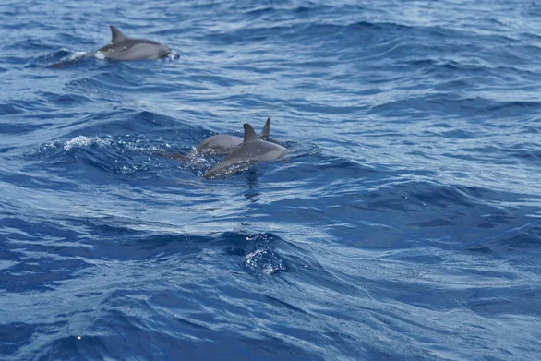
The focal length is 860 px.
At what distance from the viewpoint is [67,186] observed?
45.7 feet

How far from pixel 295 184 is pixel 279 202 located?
4.02ft

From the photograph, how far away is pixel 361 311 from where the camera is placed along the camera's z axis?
9578 mm

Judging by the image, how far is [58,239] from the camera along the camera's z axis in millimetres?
11028

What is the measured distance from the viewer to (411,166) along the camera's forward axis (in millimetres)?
15362

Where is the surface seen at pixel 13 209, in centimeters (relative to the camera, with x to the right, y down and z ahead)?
(-367, 41, 1236)

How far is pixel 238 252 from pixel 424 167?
18.8 feet

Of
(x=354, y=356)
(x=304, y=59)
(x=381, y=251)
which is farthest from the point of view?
(x=304, y=59)

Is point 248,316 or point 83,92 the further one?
point 83,92

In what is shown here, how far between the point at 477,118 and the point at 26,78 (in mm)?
11555

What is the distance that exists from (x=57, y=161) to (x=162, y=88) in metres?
7.57

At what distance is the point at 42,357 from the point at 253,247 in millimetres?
3566

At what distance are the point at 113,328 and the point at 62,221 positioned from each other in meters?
3.77

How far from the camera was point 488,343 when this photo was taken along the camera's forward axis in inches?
356

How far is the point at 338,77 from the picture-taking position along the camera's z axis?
76.5ft

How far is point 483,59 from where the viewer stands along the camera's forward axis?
24305 mm

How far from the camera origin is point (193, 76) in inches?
938

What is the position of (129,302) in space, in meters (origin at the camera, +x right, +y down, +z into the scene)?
(-1.46, 1.26, 8.96)

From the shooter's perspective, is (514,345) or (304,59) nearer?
(514,345)

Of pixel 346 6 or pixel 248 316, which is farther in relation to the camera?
pixel 346 6

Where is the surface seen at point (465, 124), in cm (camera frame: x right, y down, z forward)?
(414, -119, 1835)

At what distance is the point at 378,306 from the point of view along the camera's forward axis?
32.1ft

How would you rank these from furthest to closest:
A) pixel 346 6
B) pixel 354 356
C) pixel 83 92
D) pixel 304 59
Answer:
1. pixel 346 6
2. pixel 304 59
3. pixel 83 92
4. pixel 354 356
